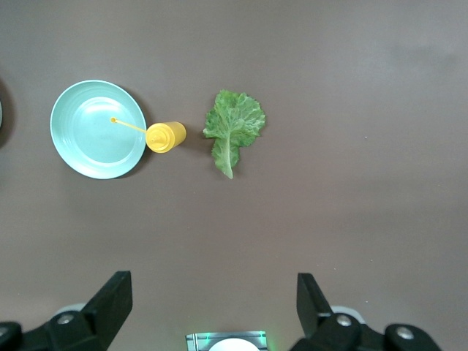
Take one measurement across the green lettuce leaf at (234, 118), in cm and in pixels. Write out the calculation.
Actual size ≈ 14.0 cm
Edges: (212, 155), (249, 96)
Apparent size = √((249 − 212)² + (155 − 96)²) = 70 px
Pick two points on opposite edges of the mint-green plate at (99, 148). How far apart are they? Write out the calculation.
Actual size ≈ 19.8 cm
Edges: (98, 80), (98, 178)
Apparent size = 178 − 80 = 98 px
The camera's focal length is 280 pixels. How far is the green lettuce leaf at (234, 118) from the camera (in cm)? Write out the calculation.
Depth = focal length × actual size ÷ apparent size = 280 × 14.0 ÷ 70 = 56.0 cm
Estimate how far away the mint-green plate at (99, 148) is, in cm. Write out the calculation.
Depth = focal length × actual size ÷ apparent size = 280 × 19.8 ÷ 98 = 56.6 cm
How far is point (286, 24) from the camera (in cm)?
54.6
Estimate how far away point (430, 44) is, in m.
0.548
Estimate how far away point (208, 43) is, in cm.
55.7
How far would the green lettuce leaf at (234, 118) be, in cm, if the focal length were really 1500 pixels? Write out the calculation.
Depth = focal length × actual size ÷ apparent size = 1500 × 14.0 ÷ 70 = 300.0 cm
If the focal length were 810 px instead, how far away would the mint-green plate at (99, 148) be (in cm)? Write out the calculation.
Depth = focal length × actual size ÷ apparent size = 810 × 19.8 ÷ 98 = 163.7 cm
